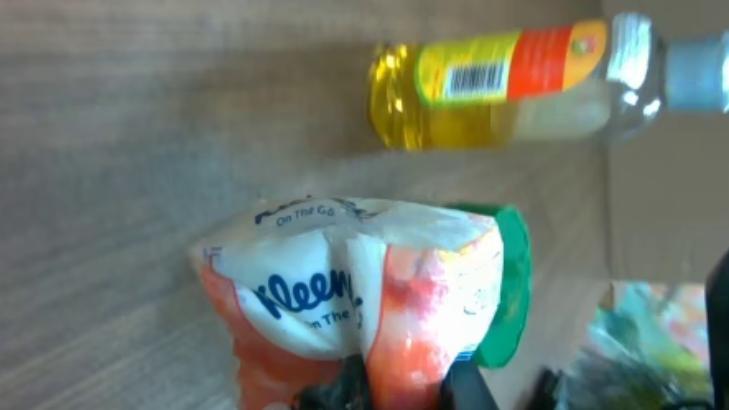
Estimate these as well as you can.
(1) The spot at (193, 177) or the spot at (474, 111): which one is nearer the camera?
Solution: spot at (193, 177)
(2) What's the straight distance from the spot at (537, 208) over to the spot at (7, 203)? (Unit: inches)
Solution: 17.6
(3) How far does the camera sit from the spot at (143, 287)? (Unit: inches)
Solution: 7.0
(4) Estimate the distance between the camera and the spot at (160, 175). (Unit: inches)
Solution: 7.2
